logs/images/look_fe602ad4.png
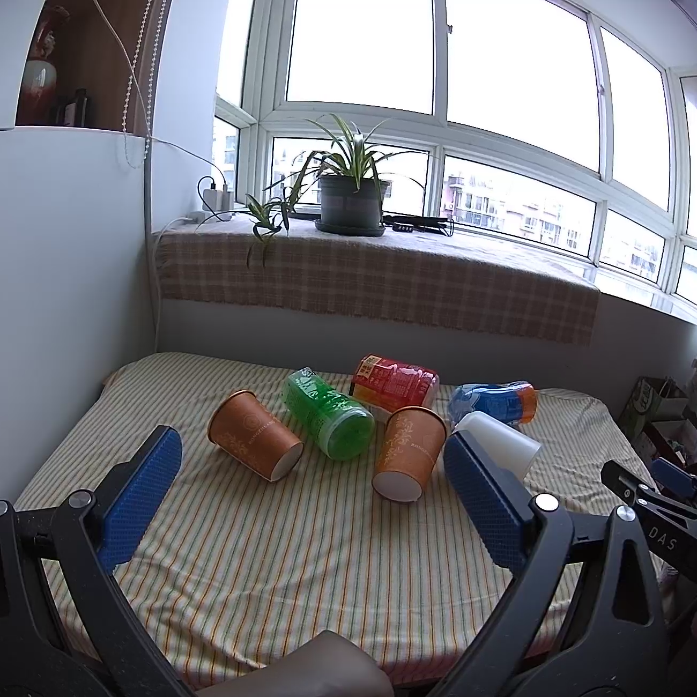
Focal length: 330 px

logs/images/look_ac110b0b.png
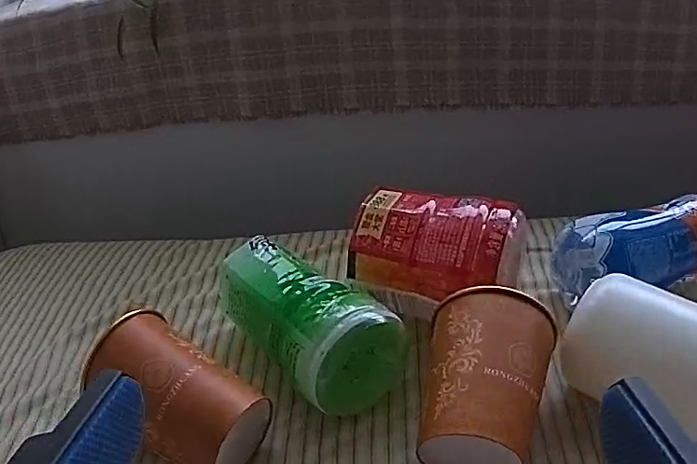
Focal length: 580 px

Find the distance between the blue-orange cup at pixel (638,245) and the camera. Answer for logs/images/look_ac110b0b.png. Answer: Depth: 0.330 m.
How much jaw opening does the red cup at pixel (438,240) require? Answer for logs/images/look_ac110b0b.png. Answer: It's about 0.071 m across.
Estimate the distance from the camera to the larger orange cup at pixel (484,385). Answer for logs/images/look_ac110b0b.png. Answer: About 0.247 m.
